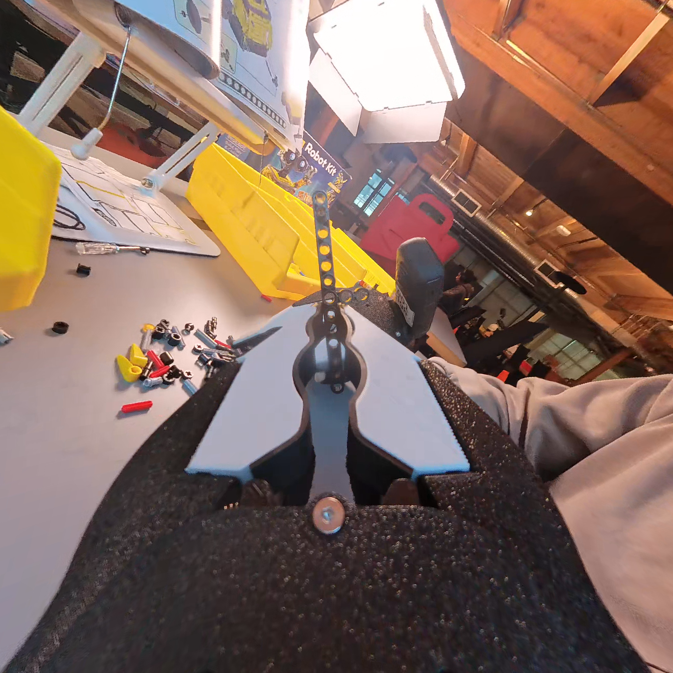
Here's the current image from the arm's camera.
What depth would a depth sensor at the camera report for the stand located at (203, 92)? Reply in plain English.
About 254 mm from the camera.
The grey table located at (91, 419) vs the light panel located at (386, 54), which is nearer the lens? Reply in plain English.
The grey table is in front.
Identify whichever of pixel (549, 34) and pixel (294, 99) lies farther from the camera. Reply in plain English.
The more distant is pixel (549, 34).
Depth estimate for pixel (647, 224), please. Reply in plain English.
Its depth is about 3111 mm.
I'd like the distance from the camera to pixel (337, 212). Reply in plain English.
The camera is 1332 mm from pixel (337, 212).
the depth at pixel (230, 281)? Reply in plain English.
Roughly 376 mm from the viewpoint.
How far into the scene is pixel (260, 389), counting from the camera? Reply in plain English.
The depth is 85 mm.
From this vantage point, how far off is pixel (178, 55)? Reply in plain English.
Depth: 221 mm.
